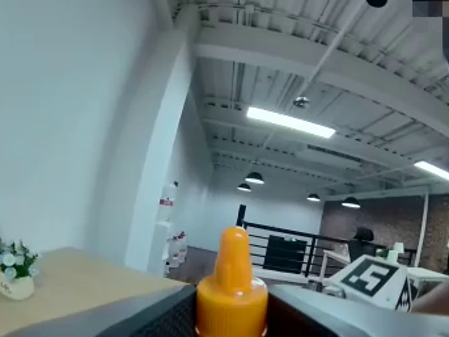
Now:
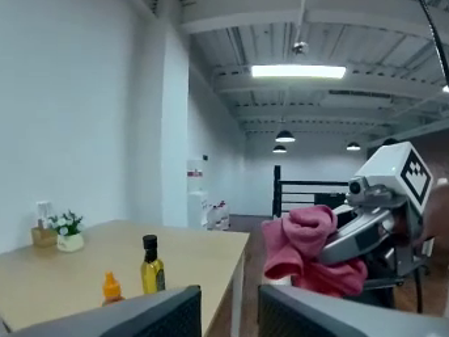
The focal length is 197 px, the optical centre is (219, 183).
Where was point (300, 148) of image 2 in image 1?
[264, 191]
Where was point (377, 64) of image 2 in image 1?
[358, 131]
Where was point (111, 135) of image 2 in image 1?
[89, 144]
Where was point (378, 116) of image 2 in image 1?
[344, 175]
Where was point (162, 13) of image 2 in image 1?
[181, 27]
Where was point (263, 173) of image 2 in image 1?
[224, 209]
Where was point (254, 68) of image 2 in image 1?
[250, 109]
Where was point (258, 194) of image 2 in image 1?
[215, 229]
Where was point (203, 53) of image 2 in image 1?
[201, 78]
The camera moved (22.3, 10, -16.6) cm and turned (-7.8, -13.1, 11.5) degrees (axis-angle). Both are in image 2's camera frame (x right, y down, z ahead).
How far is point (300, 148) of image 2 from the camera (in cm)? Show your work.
Same point in image 1: (264, 191)
Lens distortion: small
Without the rotation = (264, 191) rotated by (7.8, 13.1, -11.5) degrees = (313, 149)
Shift in x = 313 - 300 = 13 px
Pixels from centre = 313 - 219 = 94 px
Depth = (focal length × move right - pixels from centre × move ahead) / shift = (197 × 22.3 - 94 × (-16.6)) / 13 = (4393.1 - (-1560.4)) / 13 = 5953.5 / 13 = 458.0 cm
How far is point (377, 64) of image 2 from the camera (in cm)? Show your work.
Same point in image 1: (358, 131)
Lens distortion: too large to triangulate
Depth ≈ 238.2 cm
